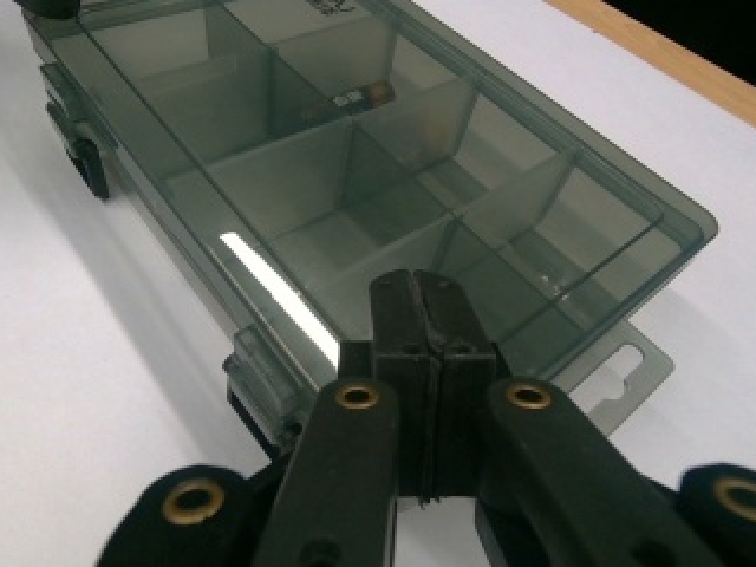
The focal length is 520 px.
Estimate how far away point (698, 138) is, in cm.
26.8
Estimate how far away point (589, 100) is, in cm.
27.4
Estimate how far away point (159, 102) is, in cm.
17.1
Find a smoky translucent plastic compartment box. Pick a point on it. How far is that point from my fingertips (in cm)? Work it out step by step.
Where the fingertips would meet: at (406, 313), depth ≈ 11.2 cm
Smoky translucent plastic compartment box: at (334, 152), depth ≈ 17.0 cm
Forward = object depth - fingertip depth = 17.0 - 11.2 = 5.8 cm
Right of the fingertips ≈ -1.9 cm
Down from the fingertips ≈ -5.0 cm
Straight-line distance = sqrt(forward^2 + right^2 + down^2) = sqrt(5.8^2 + (-1.9)^2 + (-5.0)^2) = 7.9 cm
